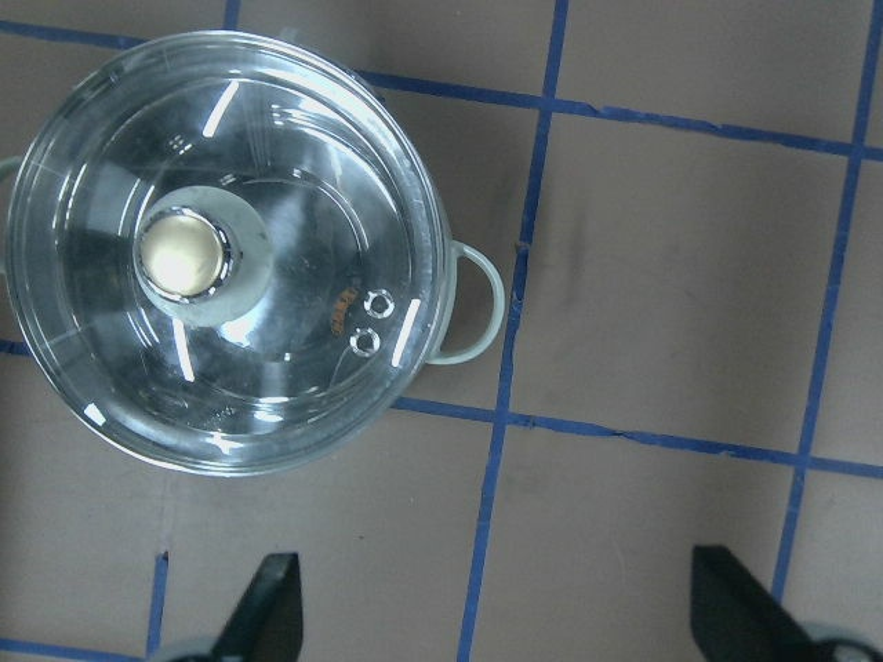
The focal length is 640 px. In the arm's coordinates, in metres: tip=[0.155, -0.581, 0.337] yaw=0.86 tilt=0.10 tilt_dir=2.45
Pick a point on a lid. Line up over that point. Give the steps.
Lid: pixel (228, 242)
Spot straight below the gripper: (462, 400)
Error right in the image ≈ -0.110 m
Error up in the image ≈ 0.098 m
Image right, in the arm's axes = (cos(yaw), sin(yaw)) = (cos(0.86), sin(0.86)) = (0.652, 0.758)
Image up, in the arm's axes = (-sin(yaw), cos(yaw)) = (-0.758, 0.652)
Move = error right × image right + error up × image up = -0.110 × (0.652, 0.758) + 0.098 × (-0.758, 0.652) = (-0.146, -0.019) m
Target = tip + move = (0.155, -0.581) + (-0.146, -0.019) = (0.009, -0.600) m
Distance to move = √((-0.146)² + (-0.019)²) = 0.147 m
Lined up already (within 0.02 m)? 0.147 ≥ 0.02, so no
